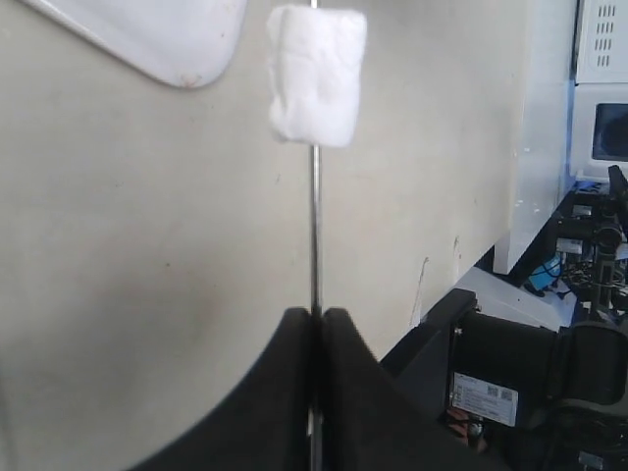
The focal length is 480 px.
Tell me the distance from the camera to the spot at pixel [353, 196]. It's about 12.6 inches away.
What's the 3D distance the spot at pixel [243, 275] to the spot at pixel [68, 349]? Somewhere around 3.4 inches.
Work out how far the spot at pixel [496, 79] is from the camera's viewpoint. Around 25.0 inches.
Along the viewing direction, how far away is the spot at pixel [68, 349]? 6.2 inches.
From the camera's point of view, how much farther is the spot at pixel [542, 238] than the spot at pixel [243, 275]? The spot at pixel [542, 238] is farther by 47.3 inches.
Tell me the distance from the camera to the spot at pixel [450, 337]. About 18.9 inches.
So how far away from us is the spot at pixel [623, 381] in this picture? I'd estimate 16.6 inches.
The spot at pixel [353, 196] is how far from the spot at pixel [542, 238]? Roughly 50.7 inches.
